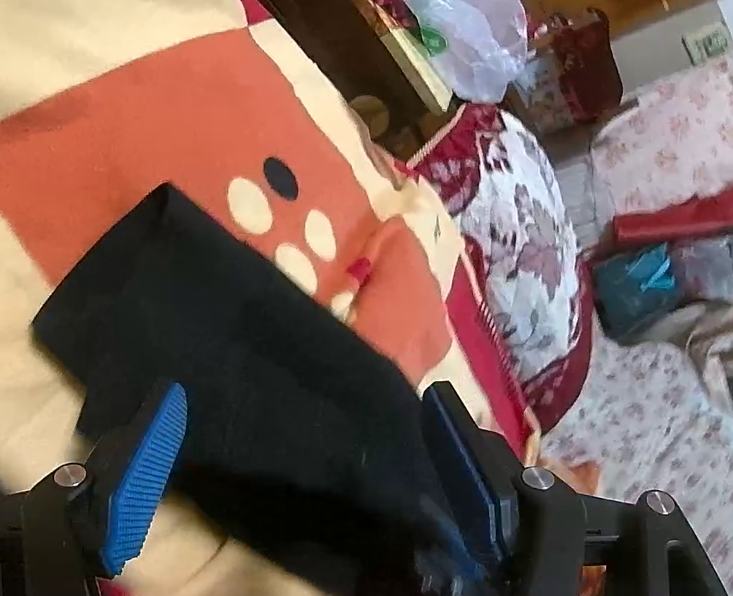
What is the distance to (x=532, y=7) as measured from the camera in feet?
5.055

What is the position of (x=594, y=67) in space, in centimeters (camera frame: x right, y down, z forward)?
(80.2, -75.5, 123.8)

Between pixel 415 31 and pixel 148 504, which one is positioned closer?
pixel 148 504

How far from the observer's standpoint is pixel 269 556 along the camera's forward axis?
17.8 cm

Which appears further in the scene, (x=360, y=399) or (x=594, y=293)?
(x=594, y=293)

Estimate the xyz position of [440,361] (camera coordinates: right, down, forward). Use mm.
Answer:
(64, 54, 377)

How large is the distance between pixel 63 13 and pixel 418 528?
309 millimetres

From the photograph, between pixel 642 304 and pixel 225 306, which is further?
pixel 642 304

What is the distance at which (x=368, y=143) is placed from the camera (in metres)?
0.420

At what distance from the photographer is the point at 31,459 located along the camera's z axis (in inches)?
4.86

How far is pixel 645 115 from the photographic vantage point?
4.570 feet

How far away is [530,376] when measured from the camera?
0.678 metres

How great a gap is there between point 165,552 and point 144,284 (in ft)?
0.378

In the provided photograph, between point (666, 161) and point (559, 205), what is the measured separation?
931 mm

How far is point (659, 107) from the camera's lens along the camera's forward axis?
1.347m

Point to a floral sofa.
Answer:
(711, 155)

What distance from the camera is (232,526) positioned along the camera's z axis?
171 millimetres

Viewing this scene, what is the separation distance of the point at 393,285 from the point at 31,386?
0.255m

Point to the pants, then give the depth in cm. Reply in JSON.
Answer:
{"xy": [250, 360], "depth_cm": 19.7}
